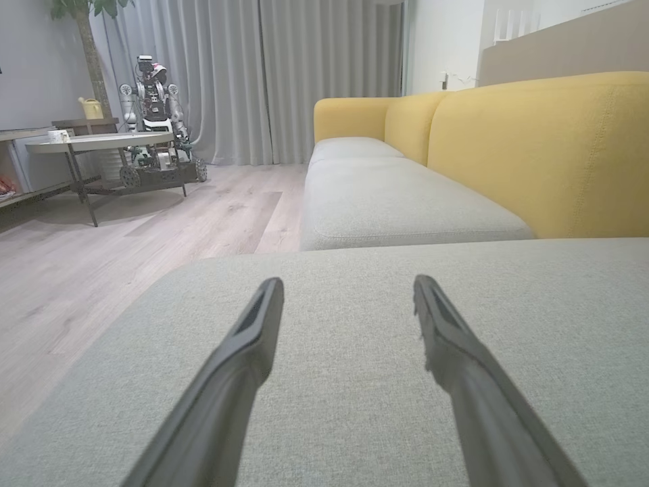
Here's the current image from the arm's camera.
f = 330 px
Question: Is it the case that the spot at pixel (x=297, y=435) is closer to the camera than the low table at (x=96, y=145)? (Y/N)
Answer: Y

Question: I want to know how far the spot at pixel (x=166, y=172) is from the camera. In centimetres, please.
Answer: 280.1

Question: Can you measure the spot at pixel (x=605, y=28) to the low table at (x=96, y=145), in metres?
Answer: 2.324

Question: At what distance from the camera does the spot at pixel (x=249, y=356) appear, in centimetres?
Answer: 7.6

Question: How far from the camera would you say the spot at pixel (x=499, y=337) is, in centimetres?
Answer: 32.0

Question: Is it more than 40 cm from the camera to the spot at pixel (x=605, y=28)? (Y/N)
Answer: Y

